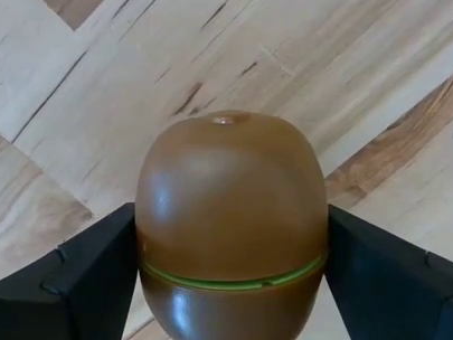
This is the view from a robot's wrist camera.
Robot, how far are your fingertips from the brown fruit @ x=230, y=199, in cm? Return JSON.
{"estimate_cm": 3.4}

